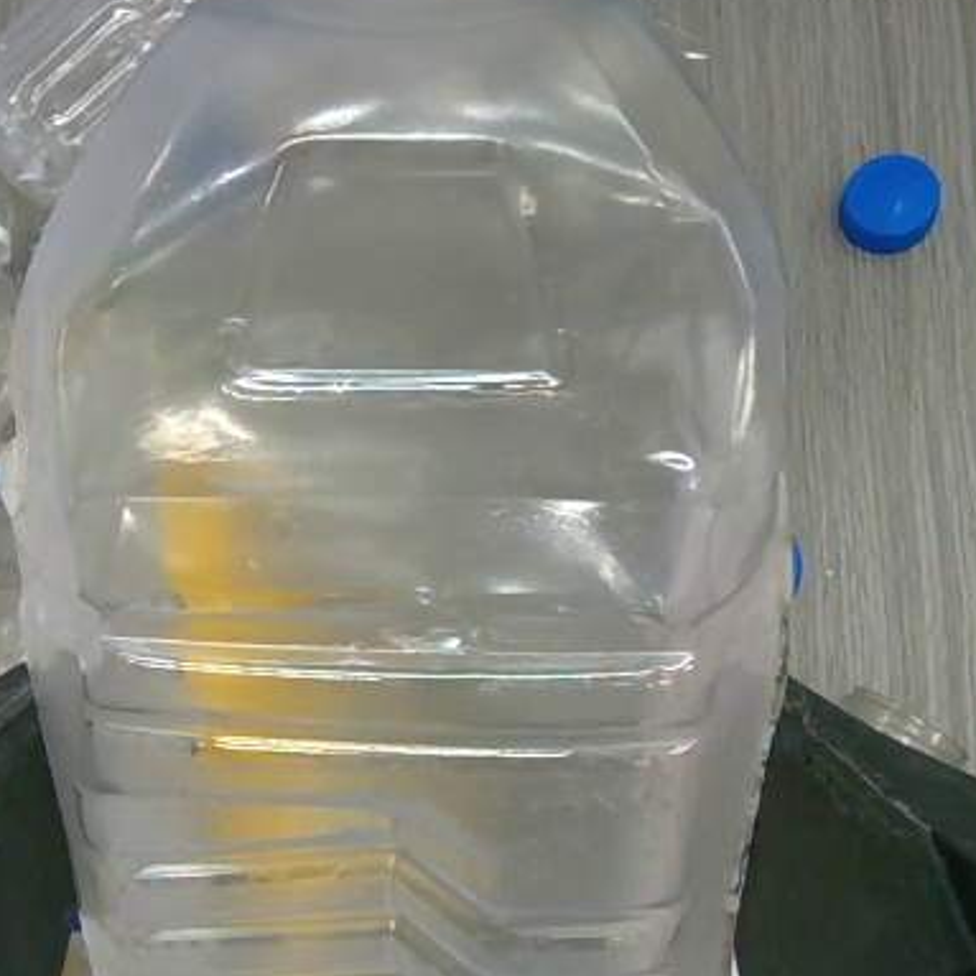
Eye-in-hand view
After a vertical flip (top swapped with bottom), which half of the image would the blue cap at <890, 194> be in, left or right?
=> Right.
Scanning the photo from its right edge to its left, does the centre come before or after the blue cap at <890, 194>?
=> After.
